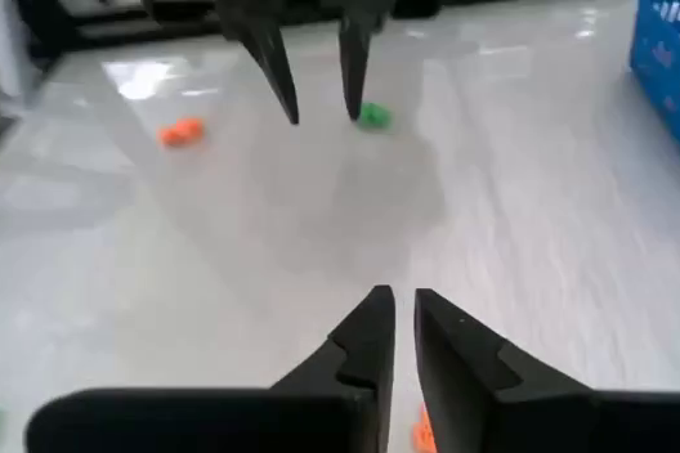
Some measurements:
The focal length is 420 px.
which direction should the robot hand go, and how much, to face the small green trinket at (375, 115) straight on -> 1 mm to the left, then 25 mm up.
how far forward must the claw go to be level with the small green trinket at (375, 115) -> Approximately 264 mm.
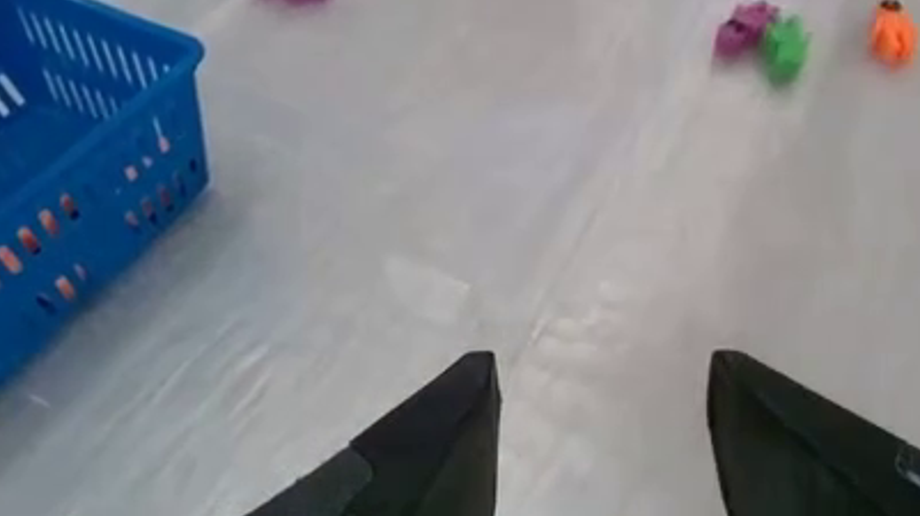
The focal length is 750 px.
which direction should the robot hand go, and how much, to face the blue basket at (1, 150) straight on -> 197 mm to the left, then 4 mm up.
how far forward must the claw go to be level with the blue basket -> Approximately 157 mm.
